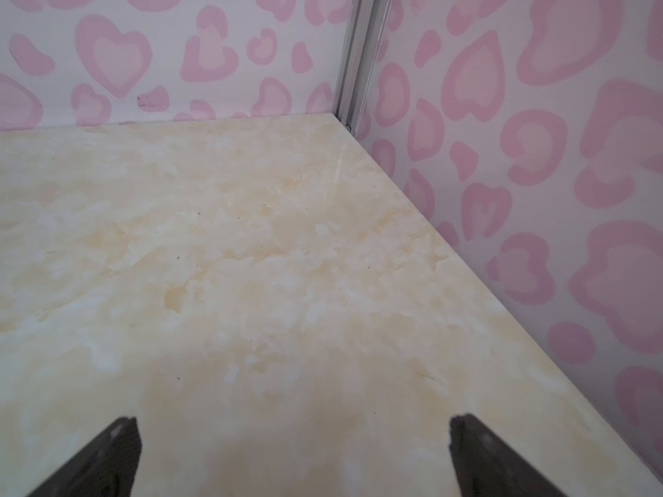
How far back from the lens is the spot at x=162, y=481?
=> 14.3 cm.
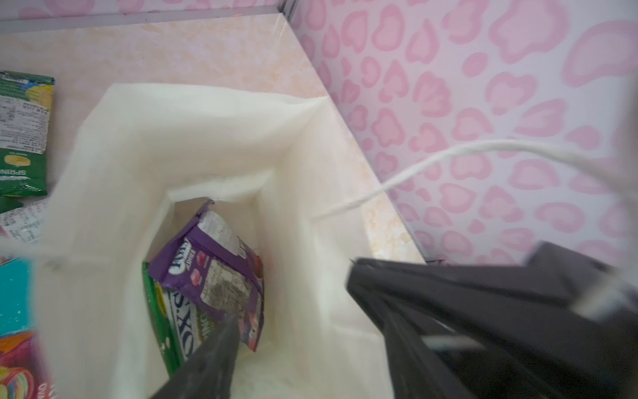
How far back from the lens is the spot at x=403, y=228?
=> 54.3 cm.
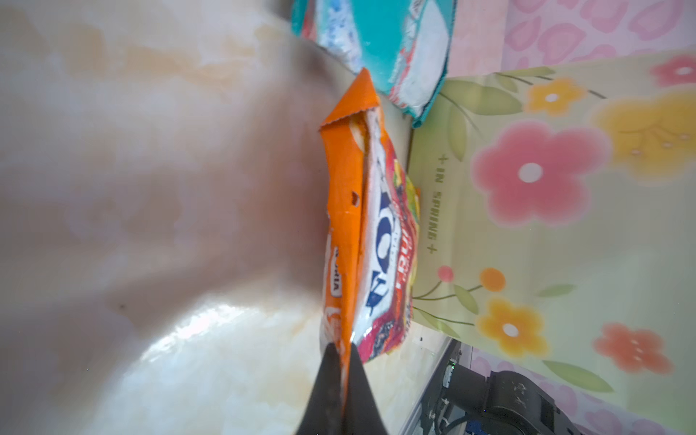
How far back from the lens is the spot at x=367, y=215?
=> 9.3 cm.
